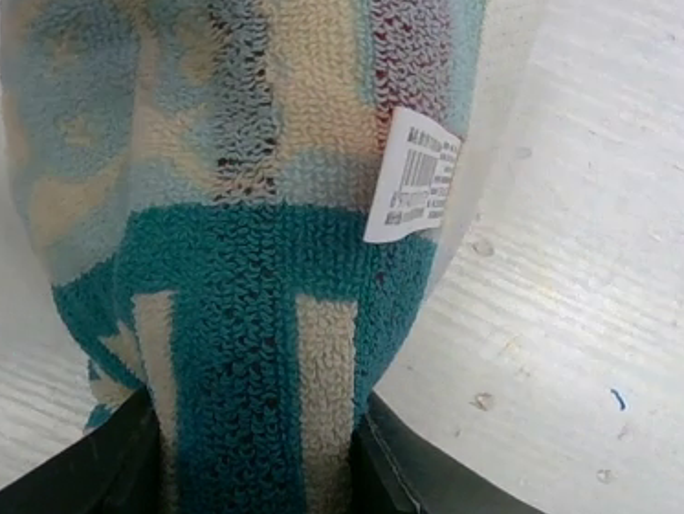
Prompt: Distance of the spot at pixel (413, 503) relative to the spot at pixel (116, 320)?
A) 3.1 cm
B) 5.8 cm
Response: B) 5.8 cm

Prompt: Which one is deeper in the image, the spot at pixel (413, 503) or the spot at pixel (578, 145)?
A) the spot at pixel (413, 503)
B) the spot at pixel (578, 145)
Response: B) the spot at pixel (578, 145)

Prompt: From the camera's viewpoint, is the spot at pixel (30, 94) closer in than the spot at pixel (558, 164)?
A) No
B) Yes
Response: B) Yes

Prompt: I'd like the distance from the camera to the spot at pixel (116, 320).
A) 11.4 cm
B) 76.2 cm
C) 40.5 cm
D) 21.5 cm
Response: A) 11.4 cm

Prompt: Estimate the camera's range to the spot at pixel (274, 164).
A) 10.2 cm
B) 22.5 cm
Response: A) 10.2 cm

